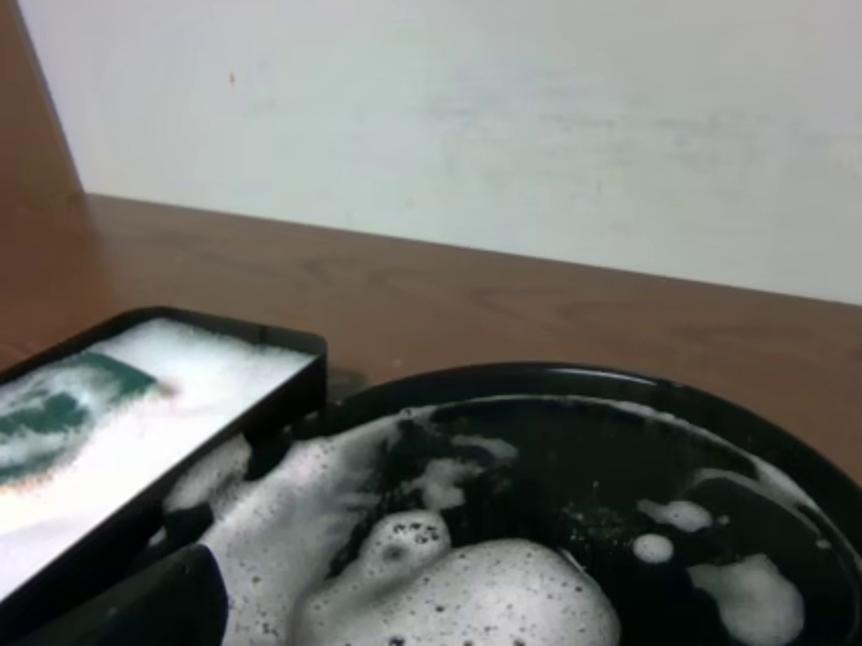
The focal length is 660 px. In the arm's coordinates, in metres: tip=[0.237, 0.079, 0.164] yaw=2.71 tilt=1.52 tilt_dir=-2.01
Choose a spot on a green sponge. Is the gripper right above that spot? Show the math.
Green sponge: pixel (3, 435)
Going straight down, the gripper lands: below the picture
Gap right in the picture ≈ -0.292 m
Gap up in the picture ≈ 0.229 m
Picture right, in the arm's axes = (cos(yaw), sin(yaw)) = (cos(2.71), sin(2.71)) = (-0.908, 0.418)
Picture up, in the arm's axes = (-sin(yaw), cos(yaw)) = (-0.418, -0.908)
Move = gap right × picture right + gap up × picture up = -0.292 × (-0.908, 0.418) + 0.229 × (-0.418, -0.908) = (0.169, -0.330) m
Target = tip + move = (0.237, 0.079) + (0.169, -0.330) = (0.406, -0.251) m
Length of the move = √(0.169² + (-0.330)²) = 0.371 m
Lined up (within 0.02 m)? 0.371 ≥ 0.02, so no
